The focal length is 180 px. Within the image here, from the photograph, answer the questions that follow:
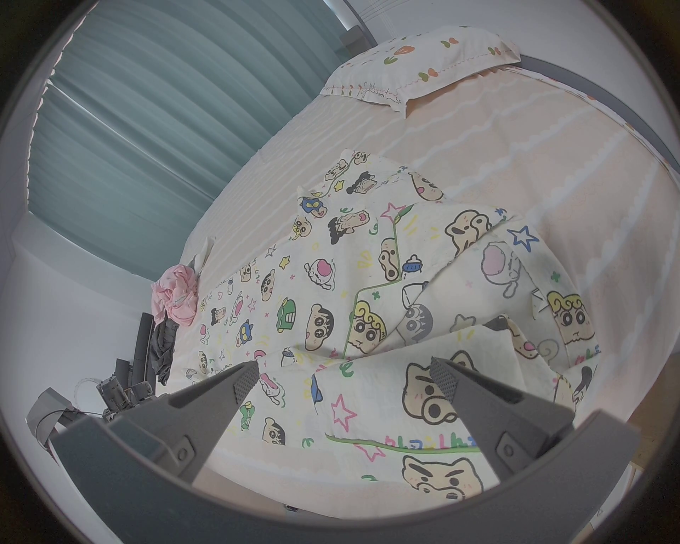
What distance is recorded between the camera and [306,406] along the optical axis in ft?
0.519

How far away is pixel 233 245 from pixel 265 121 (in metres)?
1.170

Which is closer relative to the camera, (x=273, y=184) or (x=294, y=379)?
(x=294, y=379)

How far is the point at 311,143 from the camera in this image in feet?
1.510

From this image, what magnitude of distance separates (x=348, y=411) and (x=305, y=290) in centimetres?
15.3

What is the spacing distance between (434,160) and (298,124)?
0.766 m

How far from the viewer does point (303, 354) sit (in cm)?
18.0

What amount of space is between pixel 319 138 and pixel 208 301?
0.530m

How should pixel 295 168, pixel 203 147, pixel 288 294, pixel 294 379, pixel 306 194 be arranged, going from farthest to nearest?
1. pixel 203 147
2. pixel 295 168
3. pixel 306 194
4. pixel 288 294
5. pixel 294 379

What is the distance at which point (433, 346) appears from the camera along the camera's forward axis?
4.07 inches

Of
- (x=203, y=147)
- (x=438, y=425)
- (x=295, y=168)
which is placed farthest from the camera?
(x=203, y=147)

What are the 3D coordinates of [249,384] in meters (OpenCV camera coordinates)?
(-0.047, 0.059, 0.081)

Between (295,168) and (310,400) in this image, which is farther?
(295,168)

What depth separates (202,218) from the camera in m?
1.173

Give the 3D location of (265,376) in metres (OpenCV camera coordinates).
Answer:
(-0.096, 0.133, 0.205)

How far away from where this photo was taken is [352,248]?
21.5 centimetres

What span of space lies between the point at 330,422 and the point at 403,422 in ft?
0.210

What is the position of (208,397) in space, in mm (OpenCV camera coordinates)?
(-47, 44, 48)

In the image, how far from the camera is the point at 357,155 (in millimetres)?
282

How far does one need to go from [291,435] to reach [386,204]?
0.914 ft

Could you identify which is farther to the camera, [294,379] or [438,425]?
[294,379]

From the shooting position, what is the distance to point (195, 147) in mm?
973

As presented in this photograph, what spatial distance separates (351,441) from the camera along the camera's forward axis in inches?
4.16
